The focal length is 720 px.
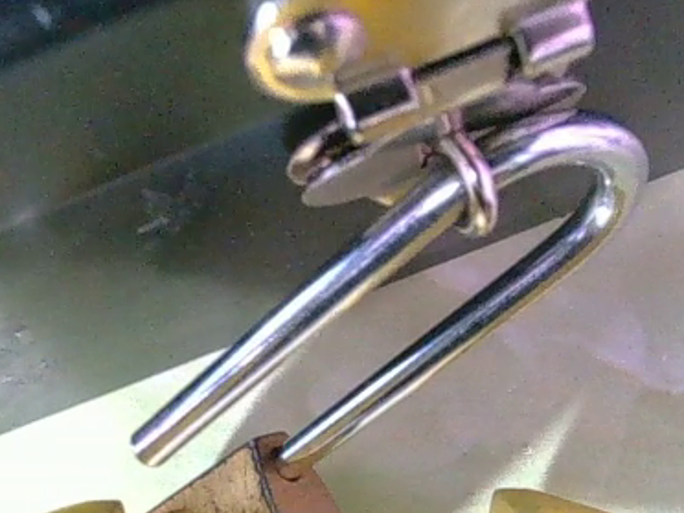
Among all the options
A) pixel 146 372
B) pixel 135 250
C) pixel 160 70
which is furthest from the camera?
pixel 146 372

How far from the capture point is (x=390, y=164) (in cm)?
6.6

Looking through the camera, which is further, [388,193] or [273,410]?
[273,410]

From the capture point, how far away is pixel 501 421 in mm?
106

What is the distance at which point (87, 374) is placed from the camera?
3.90 inches

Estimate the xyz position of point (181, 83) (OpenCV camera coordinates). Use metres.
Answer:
(-0.011, -0.012, 0.050)

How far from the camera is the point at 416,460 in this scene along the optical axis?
0.345 ft

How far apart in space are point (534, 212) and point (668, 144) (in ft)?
0.064

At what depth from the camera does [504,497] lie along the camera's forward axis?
89mm

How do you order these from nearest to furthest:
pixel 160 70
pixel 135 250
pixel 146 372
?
pixel 160 70 → pixel 135 250 → pixel 146 372

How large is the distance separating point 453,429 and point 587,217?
0.042 meters

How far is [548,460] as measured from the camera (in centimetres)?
10.4

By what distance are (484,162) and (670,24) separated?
2.3 centimetres

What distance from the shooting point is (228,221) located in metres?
0.072

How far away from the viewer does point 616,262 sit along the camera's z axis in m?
0.111

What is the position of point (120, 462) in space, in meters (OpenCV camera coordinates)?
(-0.034, 0.032, 0.108)

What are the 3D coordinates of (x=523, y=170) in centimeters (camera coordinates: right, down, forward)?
(1.6, -0.8, 6.7)

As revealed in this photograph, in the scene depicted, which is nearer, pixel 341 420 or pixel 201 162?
pixel 201 162

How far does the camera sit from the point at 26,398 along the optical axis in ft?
0.322

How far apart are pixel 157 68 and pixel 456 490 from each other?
0.078 meters

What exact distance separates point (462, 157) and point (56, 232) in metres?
0.036

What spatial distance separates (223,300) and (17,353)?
0.026 m

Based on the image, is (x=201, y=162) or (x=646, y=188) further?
(x=646, y=188)
